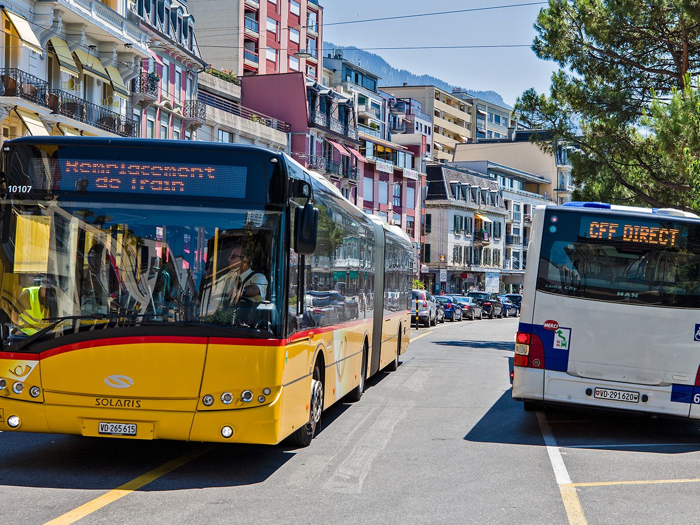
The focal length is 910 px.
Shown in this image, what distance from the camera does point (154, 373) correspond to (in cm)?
719

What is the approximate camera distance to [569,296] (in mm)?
10821

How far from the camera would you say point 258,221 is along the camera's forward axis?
7431 mm

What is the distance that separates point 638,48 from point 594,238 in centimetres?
2004

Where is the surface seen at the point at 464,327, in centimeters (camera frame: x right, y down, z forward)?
(534, 304, 4270)

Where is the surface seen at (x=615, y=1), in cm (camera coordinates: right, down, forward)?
(805, -792, 2806)

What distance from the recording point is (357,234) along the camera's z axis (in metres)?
12.3

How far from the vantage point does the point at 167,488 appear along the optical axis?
7006 millimetres

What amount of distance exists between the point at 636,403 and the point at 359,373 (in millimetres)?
3928

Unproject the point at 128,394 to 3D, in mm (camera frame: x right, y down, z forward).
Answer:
(-1771, 1055, 7223)

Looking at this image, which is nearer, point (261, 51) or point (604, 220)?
point (604, 220)

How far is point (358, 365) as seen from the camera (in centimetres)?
1272

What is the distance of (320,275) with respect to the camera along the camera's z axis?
930 centimetres

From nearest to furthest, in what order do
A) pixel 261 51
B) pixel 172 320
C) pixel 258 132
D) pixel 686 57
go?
pixel 172 320 < pixel 686 57 < pixel 258 132 < pixel 261 51

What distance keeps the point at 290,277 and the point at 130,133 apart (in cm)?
3392

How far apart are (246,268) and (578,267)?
498 centimetres

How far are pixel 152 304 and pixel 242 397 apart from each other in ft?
3.40

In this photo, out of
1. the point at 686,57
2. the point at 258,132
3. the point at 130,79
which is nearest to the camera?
the point at 686,57

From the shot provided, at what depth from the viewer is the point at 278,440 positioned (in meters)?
7.39

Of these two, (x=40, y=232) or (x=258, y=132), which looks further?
(x=258, y=132)

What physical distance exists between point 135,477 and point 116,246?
190cm

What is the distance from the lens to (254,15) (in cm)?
6272

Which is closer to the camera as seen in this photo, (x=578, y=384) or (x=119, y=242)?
(x=119, y=242)
